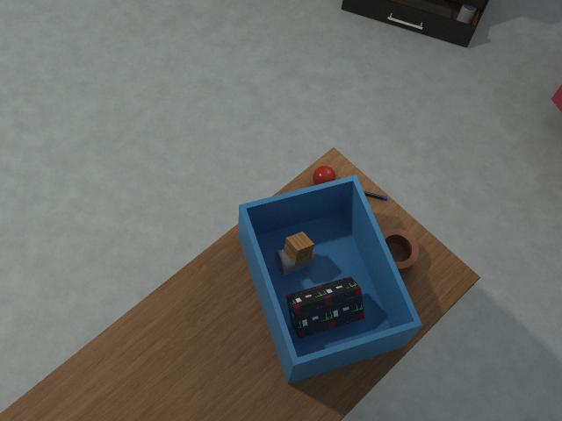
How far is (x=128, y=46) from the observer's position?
9.529 feet

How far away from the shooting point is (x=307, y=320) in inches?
60.36

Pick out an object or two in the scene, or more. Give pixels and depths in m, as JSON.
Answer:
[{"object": "block", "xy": [299, 247], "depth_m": 1.571}]

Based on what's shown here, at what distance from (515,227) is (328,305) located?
4.464ft

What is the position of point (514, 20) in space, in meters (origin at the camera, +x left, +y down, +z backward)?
(-1.112, -0.906, -3.139)

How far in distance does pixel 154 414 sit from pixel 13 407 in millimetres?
312

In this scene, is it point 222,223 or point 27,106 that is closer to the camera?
point 222,223

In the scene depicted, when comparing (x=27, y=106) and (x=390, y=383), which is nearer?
(x=390, y=383)

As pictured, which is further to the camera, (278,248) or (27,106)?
(27,106)

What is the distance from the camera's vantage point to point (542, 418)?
7.443 feet

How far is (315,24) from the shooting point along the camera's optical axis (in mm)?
3038

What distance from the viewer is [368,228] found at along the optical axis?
5.215 ft

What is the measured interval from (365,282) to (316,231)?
0.187m

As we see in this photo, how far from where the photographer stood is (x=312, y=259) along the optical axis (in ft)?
5.359

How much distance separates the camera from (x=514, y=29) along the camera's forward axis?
10.211 feet

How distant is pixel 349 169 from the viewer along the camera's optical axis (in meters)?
1.823

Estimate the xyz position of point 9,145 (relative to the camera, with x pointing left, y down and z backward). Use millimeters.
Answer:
(1085, -261, -2628)

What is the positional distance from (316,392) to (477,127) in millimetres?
1694
